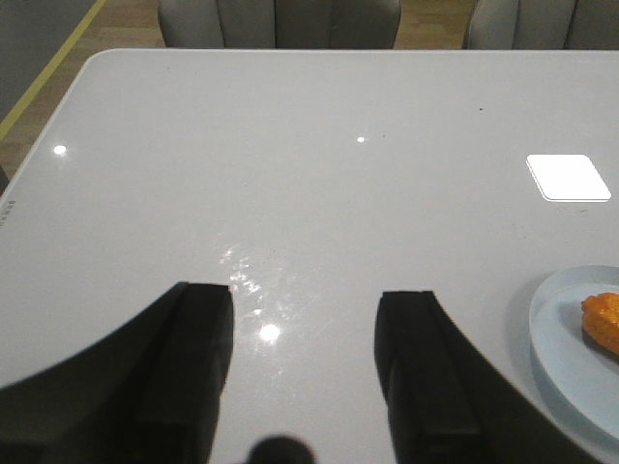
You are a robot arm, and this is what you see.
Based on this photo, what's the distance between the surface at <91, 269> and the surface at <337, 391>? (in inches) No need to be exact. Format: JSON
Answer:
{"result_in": 11}
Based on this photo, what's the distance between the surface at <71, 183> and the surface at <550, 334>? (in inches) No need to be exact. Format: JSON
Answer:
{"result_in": 22}
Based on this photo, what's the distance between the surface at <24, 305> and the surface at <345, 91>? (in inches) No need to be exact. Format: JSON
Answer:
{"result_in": 20}
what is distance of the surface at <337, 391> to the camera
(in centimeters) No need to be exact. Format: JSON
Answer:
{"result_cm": 41}
